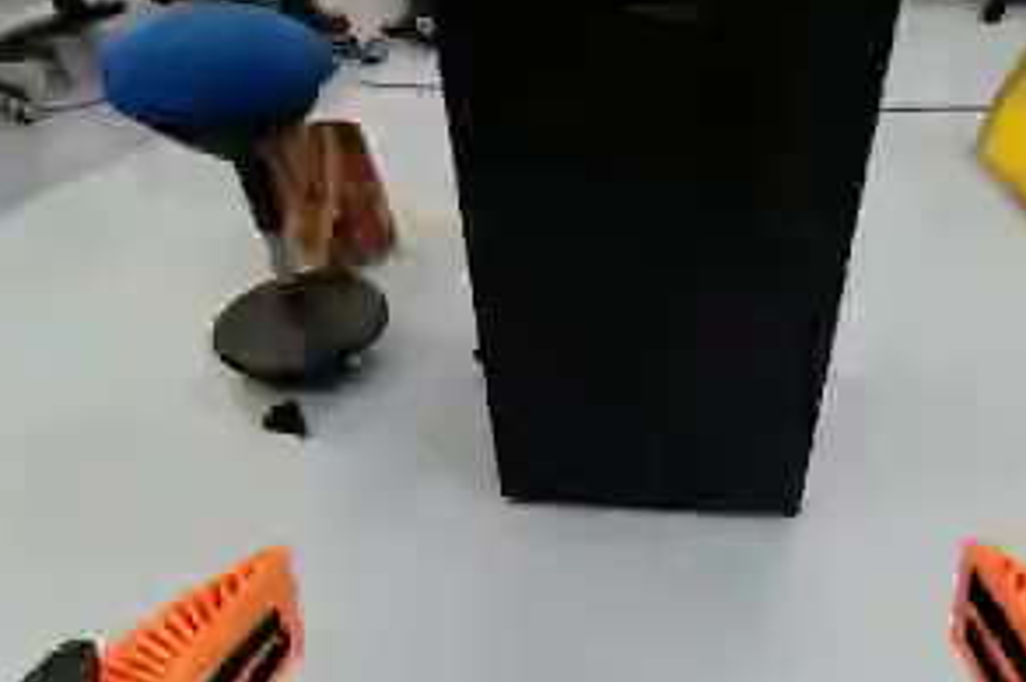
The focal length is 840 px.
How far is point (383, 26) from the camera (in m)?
2.936
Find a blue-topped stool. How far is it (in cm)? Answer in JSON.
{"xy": [215, 71], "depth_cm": 110.1}
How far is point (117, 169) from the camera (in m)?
2.162
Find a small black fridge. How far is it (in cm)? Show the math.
Pixel: (667, 211)
Opposite edges: (460, 216), (856, 216)
Span in pixels = 856 - 460 = 396 px
True span ≈ 44.3 cm
Depth = focal length × true span / span in pixels = 840 × 44.3 / 396 = 94.0 cm
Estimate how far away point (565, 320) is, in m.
1.042
